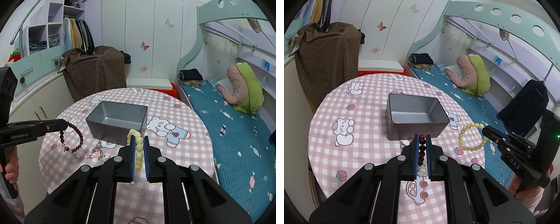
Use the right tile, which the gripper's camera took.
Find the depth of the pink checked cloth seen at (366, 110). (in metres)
Measured from the camera, the pink checked cloth seen at (366, 110) is 0.27 m away.
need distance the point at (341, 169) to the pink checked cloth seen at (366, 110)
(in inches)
The distance separating the point at (341, 169) and the pink checked cloth seen at (366, 110) is roughly 7 in.
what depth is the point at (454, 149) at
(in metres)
The point at (454, 149) appears at a camera distance of 0.28 m.
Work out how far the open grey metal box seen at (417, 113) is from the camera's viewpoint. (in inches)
The distance between the lens and the open grey metal box seen at (417, 113) is 13 in.
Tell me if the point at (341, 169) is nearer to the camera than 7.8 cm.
no
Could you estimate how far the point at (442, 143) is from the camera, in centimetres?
Seen from the camera, the point at (442, 143) lies at a depth of 28 cm.
